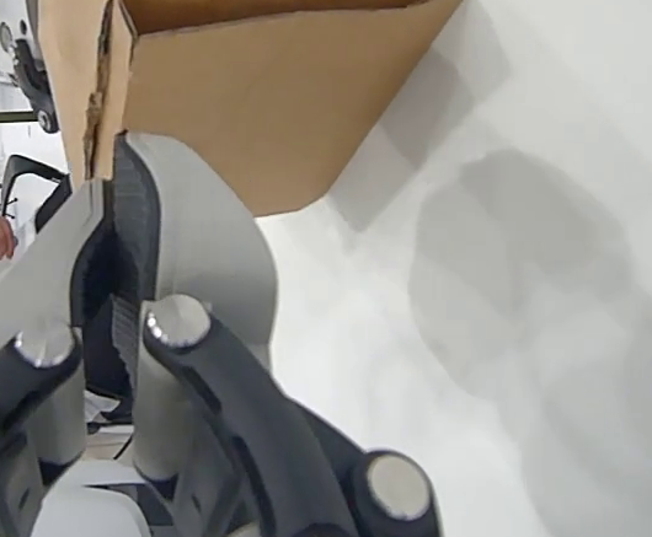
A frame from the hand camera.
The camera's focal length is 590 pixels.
Depth to the spot at <100, 248>, please. Answer in centimetres. Reply in plain English.
It's about 10.5cm away.

Between the spot at <16, 465> and the spot at <372, 438>, what's the distance? Answer in centimetres. Reply in plain English.
~13.3cm

What distance separates the spot at <166, 337> from the spot at <372, 457>? Answer in centimetres. Reply in plain English.
Around 3.0cm.

